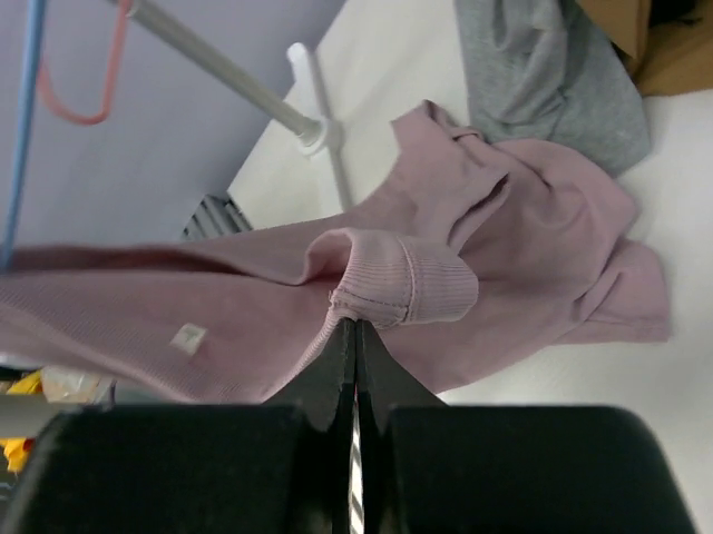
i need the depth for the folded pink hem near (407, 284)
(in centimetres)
Approximately 15.0 cm.
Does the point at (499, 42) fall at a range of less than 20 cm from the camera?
No.
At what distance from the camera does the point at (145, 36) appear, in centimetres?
Its depth is about 56.7 cm.
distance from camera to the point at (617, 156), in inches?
That's 12.9 in.
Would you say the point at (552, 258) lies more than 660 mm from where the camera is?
No.
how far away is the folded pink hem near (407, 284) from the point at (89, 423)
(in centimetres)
Roughly 12.2 cm.
